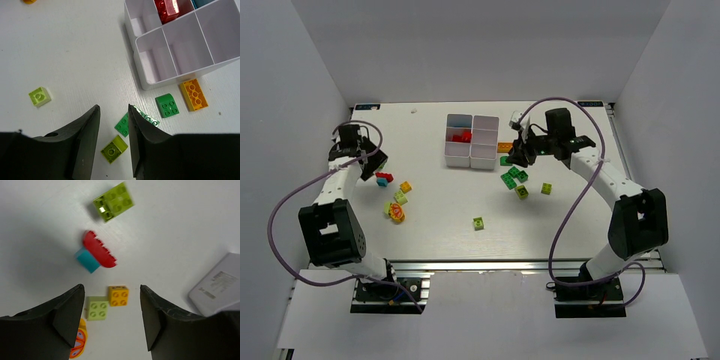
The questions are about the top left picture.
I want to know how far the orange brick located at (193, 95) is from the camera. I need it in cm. 31.7 cm
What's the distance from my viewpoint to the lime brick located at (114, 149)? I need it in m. 0.288 m
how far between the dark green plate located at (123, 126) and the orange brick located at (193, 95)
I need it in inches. 6.6 in
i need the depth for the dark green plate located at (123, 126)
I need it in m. 0.308 m
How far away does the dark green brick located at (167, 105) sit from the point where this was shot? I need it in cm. 30.5 cm
